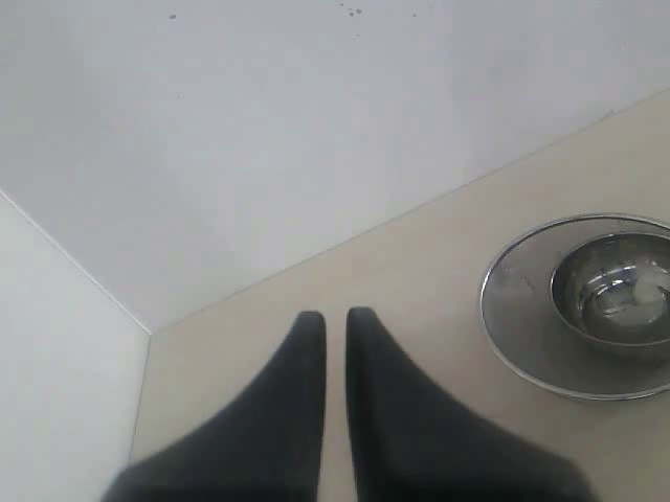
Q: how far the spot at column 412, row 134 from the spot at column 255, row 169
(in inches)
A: 8.7
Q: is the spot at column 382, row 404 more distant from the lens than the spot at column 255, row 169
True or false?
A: false
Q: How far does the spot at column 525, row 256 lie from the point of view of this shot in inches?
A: 21.7
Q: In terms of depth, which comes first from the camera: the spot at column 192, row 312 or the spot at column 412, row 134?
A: spot at column 412, row 134
